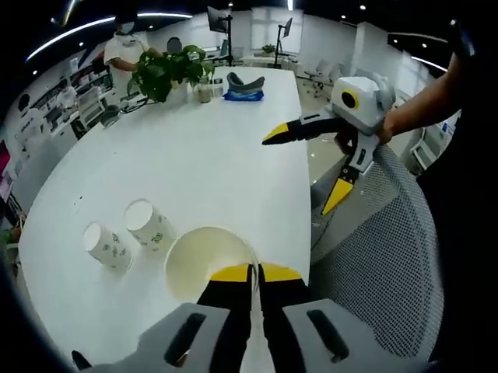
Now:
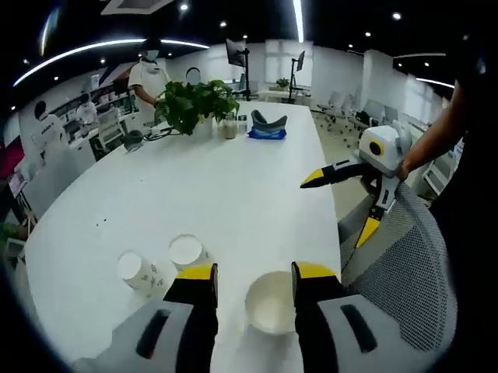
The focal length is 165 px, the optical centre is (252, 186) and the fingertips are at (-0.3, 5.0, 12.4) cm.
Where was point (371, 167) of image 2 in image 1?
[345, 122]
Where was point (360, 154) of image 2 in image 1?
[333, 108]
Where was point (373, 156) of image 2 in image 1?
[347, 109]
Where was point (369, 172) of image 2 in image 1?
[343, 129]
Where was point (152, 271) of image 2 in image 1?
[113, 241]
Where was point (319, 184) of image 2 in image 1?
[284, 140]
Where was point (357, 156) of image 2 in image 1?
[330, 111]
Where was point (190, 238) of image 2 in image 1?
[142, 202]
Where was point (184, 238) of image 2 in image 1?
[137, 203]
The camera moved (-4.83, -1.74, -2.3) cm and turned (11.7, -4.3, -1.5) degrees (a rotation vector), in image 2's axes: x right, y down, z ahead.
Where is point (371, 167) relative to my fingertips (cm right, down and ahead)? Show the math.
Same point in image 1: (345, 122)
Lens distortion: too large to triangulate
Depth by eye ≈ 23.2 cm
Right of the camera ≈ 20.8 cm
Down from the camera ≈ -3.3 cm
Offset = (right, down, depth) - fingertips = (20.8, -3.3, 23.2) - (-0.3, 5.0, 12.4) = (21.1, -8.3, 10.8) cm
Is that point where the fingertips would close? no
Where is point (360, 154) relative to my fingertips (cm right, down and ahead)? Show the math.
Same point in image 1: (333, 108)
Lens distortion: too large to triangulate
Depth by eye ≈ 23.9 cm
Right of the camera ≈ 18.8 cm
Down from the camera ≈ -5.6 cm
Offset = (right, down, depth) - fingertips = (18.8, -5.6, 23.9) - (-0.3, 5.0, 12.4) = (19.1, -10.6, 11.5) cm
Is that point where the fingertips would close? no
